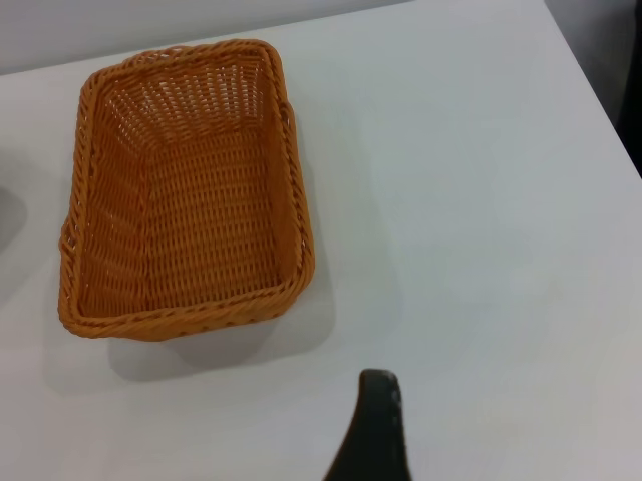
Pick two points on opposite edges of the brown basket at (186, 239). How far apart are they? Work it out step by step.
True size ≈ 20.2 cm
Edge pixels: (70, 208), (300, 173)
Apparent size = √((300 − 70)² + (208 − 173)²) = 233 px
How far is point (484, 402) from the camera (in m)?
0.476
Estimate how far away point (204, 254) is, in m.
0.589
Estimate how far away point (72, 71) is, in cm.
75.6
